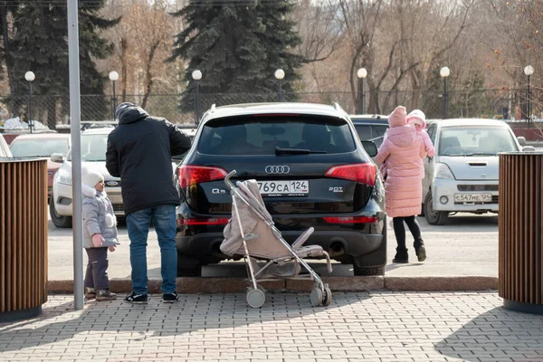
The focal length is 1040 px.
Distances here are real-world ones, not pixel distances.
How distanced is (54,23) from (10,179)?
153 feet

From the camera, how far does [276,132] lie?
925 cm

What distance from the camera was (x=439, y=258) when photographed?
456 inches

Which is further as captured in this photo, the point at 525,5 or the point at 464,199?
the point at 525,5

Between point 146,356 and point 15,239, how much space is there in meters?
1.67

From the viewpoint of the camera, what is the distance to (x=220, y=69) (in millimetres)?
49469

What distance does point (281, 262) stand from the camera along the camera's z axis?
28.3 ft

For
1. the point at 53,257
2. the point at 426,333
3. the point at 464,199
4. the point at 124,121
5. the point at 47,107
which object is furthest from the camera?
the point at 47,107

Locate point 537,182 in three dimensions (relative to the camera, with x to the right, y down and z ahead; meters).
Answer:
(2.02, 0.01, 7.92)

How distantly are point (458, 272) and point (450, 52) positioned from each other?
152 feet

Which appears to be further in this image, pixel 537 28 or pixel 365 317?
pixel 537 28

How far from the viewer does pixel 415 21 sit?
5150 cm

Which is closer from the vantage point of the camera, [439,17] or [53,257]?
[53,257]

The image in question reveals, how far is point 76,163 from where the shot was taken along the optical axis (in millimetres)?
8508

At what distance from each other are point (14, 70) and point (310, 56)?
19654 mm

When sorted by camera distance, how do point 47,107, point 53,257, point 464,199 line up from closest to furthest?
point 53,257 → point 464,199 → point 47,107

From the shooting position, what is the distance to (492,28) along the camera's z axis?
5475 cm

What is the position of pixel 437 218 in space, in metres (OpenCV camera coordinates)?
(2.61, 0.59, 16.30)

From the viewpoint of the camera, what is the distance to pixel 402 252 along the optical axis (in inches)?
433

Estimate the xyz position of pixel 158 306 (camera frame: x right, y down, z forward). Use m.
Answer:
(-0.94, 1.04, 8.66)

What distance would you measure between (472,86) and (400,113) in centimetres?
4751

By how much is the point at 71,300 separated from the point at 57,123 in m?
44.4

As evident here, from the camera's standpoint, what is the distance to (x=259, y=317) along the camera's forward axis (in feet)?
26.5
